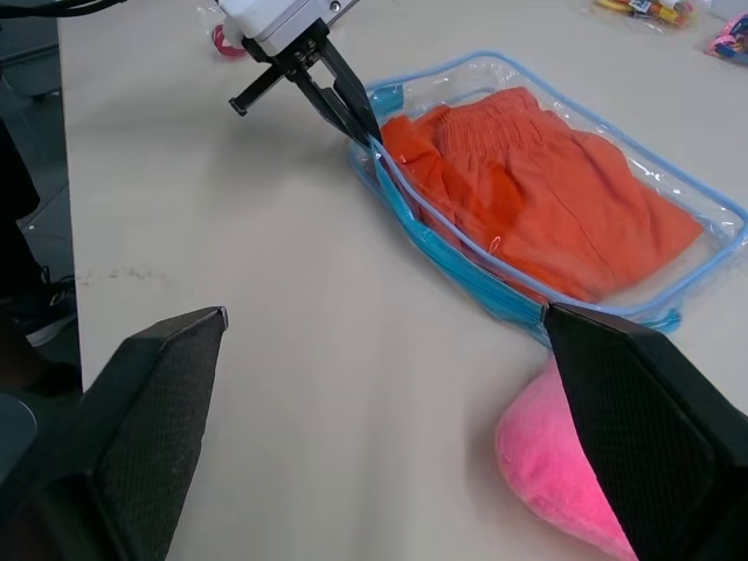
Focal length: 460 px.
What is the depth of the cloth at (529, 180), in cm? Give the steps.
Actual span: about 18.6 cm
Opposite edges: (442, 105), (641, 278)
Span in pixels = sqrt((641 - 442)^2 + (278 - 105)^2) = 264 px
Depth = focal length * actual span / span in pixels = 460 * 18.6 / 264 = 32.4 cm
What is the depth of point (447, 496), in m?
0.203
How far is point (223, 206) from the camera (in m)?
0.312
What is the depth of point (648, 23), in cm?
57.6
